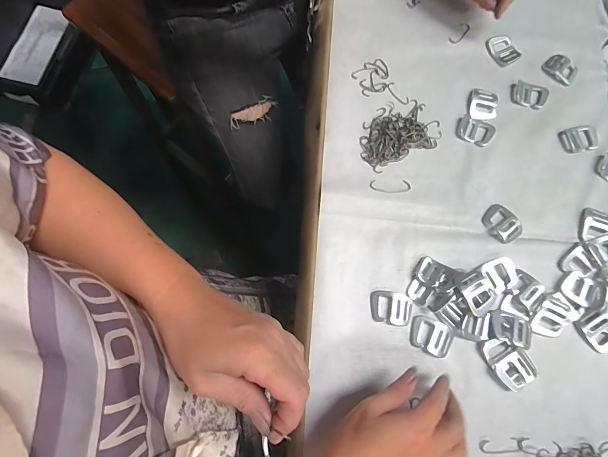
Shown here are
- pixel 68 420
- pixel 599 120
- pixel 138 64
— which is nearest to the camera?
pixel 68 420

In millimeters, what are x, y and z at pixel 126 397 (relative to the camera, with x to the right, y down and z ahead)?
(-100, 96, 198)

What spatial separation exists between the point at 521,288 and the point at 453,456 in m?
0.198

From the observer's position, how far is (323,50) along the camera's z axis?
1.564 ft

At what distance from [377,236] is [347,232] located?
0.113 feet

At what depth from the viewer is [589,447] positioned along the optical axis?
0.351 meters

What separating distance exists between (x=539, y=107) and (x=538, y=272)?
0.218 meters

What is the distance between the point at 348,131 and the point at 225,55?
270 millimetres

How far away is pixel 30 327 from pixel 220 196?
101.3cm

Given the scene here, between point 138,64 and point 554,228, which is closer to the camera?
point 554,228

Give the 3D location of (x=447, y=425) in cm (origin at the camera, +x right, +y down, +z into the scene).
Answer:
(12.1, 16.7, 29.6)

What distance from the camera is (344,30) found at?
47.9 cm

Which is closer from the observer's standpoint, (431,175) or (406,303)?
(406,303)

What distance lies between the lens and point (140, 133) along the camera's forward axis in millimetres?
1214

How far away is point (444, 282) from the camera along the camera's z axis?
0.385 m

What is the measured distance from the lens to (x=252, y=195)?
2.262 ft

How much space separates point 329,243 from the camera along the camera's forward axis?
1.313 feet

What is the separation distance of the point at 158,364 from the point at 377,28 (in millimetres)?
481

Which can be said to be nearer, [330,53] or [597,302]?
[597,302]

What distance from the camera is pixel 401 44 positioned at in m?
0.471

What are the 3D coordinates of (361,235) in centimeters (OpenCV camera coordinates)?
(6.7, 0.8, 40.4)

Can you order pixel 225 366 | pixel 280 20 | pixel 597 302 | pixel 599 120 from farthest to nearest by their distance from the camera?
pixel 280 20, pixel 599 120, pixel 597 302, pixel 225 366

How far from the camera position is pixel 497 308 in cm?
38.4
